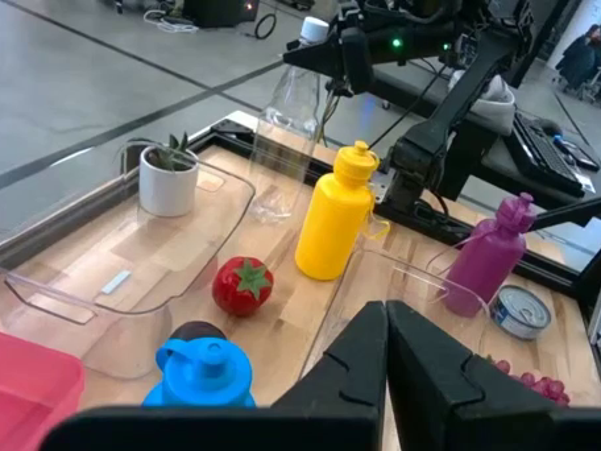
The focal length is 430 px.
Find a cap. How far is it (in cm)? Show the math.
Location: (357, 162)
Endpoints: (338, 154), (377, 166)
Size in pixels = √((377 - 338)² + (166 - 154)²) = 41 px
Real size ≈ 4.8 cm
Depth = focal length × real size / size in pixels = 430 × 4.8 / 41 = 50.3 cm
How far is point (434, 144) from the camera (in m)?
0.697
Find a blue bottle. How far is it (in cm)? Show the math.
Location: (204, 364)
Endpoints: (164, 372), (251, 372)
Size in pixels = 251 - 164 = 87 px
Real size ≈ 4.5 cm
Depth = focal length × real size / size in pixels = 430 × 4.5 / 87 = 22.2 cm
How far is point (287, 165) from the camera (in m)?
0.599
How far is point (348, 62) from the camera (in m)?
0.456
